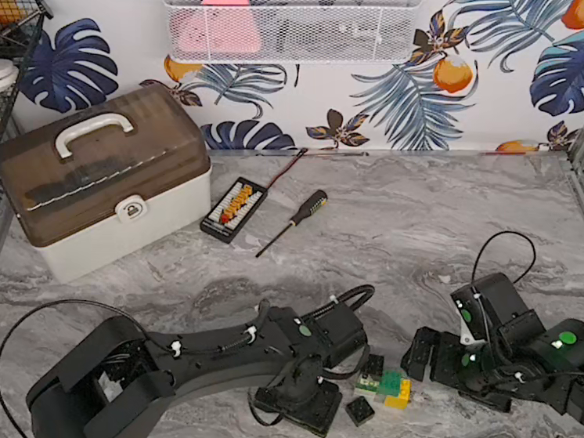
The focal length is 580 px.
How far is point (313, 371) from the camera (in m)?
0.644
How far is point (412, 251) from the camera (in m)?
1.085
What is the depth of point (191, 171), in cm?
100.4
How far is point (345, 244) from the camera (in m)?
1.091
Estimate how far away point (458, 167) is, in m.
1.217
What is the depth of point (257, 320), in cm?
61.3
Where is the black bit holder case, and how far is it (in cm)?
(232, 211), 110.9 cm
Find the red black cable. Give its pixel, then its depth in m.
(301, 153), 1.236 m
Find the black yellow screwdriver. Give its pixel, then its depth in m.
(319, 200), 1.122 m
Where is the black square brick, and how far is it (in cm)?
(359, 410), 87.3 cm
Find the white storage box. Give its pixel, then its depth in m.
(100, 185), 0.903 m
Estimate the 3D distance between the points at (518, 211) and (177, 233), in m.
0.663
